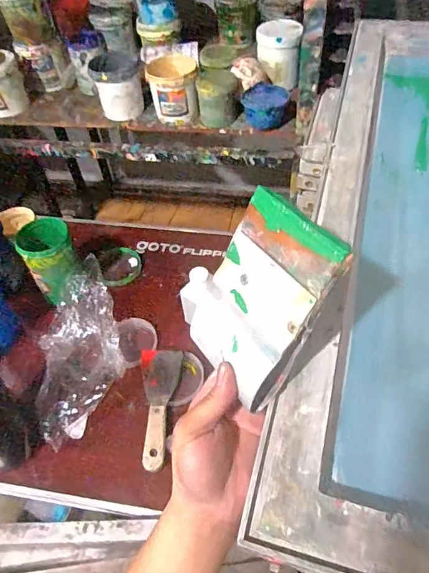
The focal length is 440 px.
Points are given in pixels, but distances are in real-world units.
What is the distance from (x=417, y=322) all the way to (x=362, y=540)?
171mm

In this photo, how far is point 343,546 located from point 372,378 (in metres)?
0.120

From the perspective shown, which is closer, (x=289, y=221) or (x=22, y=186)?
(x=289, y=221)

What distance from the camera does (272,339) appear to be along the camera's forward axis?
0.275m

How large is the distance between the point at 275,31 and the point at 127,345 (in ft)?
2.797

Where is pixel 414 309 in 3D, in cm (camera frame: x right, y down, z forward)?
(16.2, 1.9, 35.6)

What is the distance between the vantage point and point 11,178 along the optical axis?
1374 mm

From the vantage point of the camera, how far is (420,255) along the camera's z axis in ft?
1.271

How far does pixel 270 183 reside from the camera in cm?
108.0

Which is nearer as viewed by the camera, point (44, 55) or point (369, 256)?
point (369, 256)

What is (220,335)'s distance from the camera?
0.307 meters

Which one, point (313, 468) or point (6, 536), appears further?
point (6, 536)

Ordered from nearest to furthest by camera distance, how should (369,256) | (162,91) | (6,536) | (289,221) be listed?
(289,221) < (369,256) < (6,536) < (162,91)

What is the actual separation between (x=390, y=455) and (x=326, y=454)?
41 millimetres

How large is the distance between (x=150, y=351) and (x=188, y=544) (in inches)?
20.81

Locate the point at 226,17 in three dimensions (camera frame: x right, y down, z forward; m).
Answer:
(0.036, -0.806, 1.322)

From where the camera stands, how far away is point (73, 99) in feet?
4.277

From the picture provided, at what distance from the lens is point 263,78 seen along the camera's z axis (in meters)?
1.104

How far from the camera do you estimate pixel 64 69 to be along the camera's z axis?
1.267m

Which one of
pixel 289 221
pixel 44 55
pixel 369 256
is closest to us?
pixel 289 221

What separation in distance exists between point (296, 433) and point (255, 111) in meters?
0.922

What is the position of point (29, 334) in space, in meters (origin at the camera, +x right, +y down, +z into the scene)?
(-0.339, 0.088, 0.806)

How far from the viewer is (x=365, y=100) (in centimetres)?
51.1
